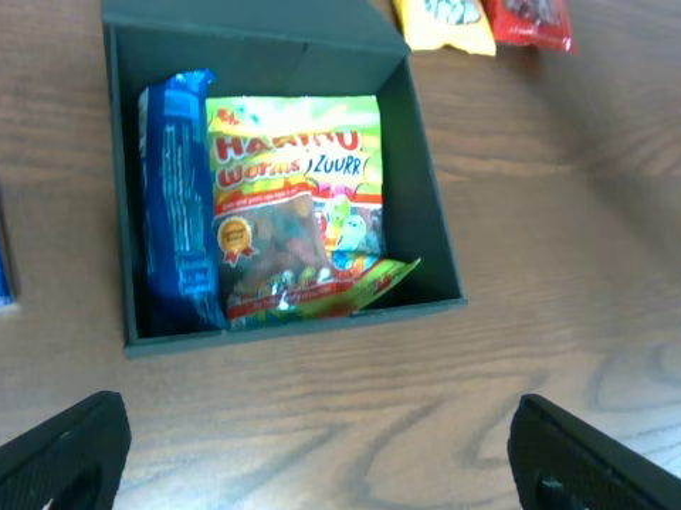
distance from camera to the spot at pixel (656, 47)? Approximately 0.629 m.
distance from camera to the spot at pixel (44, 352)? Approximately 0.261 m.
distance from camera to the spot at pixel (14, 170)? Approximately 0.280 m.
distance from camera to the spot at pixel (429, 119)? Approximately 0.432 m.
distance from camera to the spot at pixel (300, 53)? Approximately 0.304 m.
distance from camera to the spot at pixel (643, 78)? Approximately 0.595 m.
